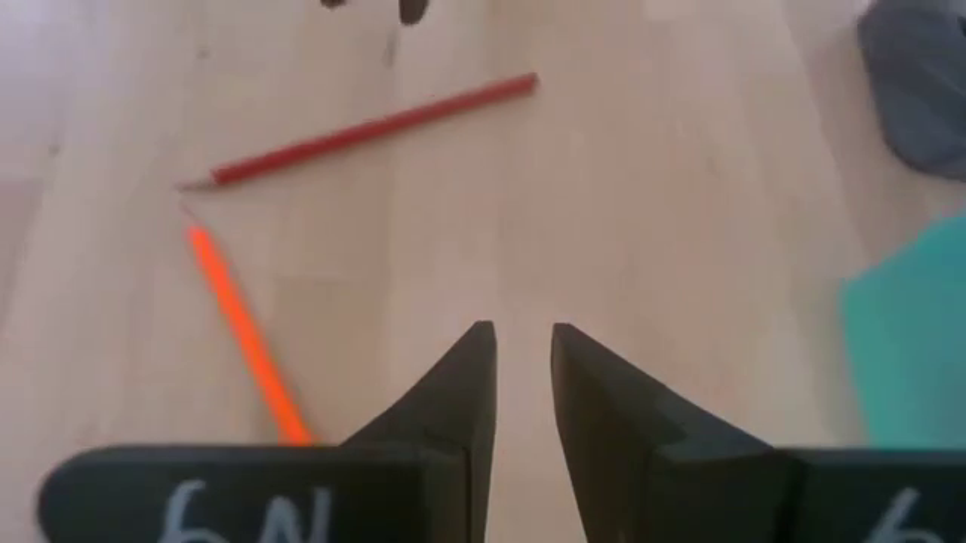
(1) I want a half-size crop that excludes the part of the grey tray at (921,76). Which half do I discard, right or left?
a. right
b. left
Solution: a
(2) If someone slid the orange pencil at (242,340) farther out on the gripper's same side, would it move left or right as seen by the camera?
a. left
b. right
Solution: a
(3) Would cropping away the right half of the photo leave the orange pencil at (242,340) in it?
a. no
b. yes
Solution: b
